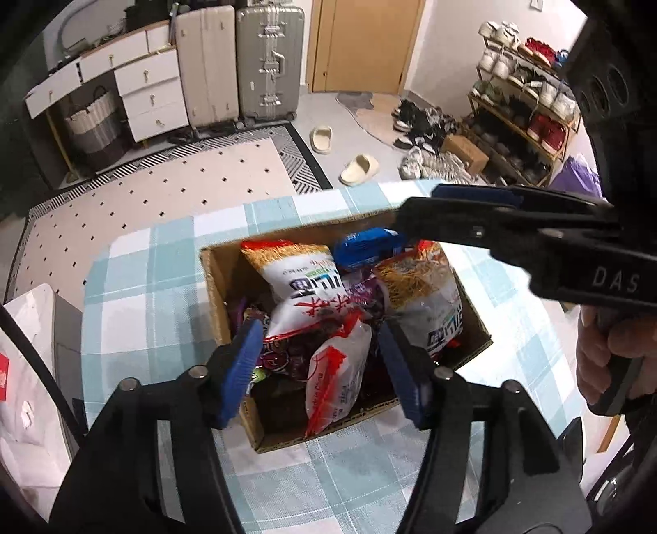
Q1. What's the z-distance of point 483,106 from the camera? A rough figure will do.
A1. Approx. 1.30 meters.

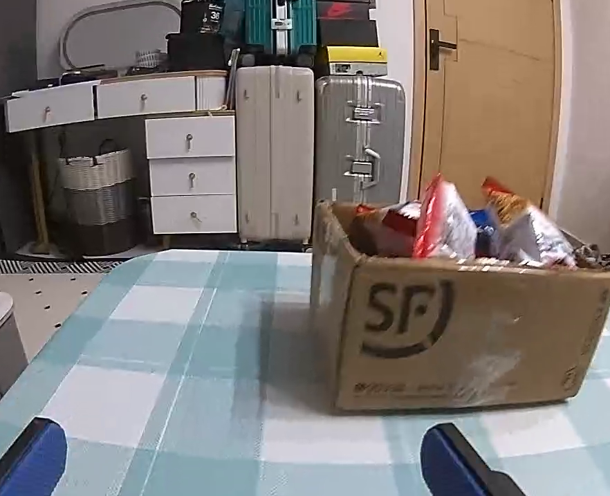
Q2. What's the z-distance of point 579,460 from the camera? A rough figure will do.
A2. Approx. 0.26 meters.

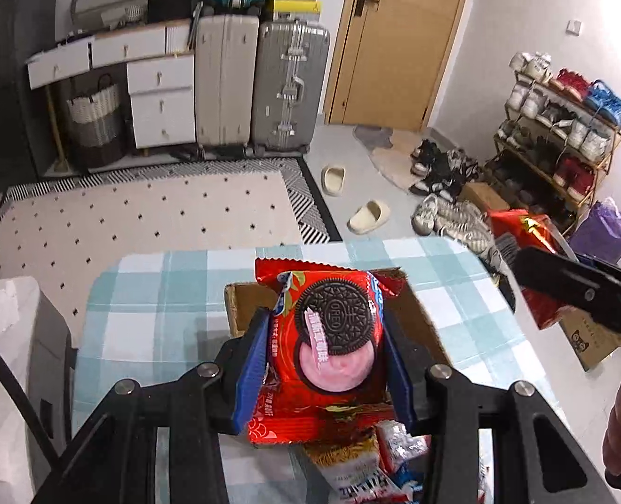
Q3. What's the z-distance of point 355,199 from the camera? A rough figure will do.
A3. Approx. 1.53 meters.

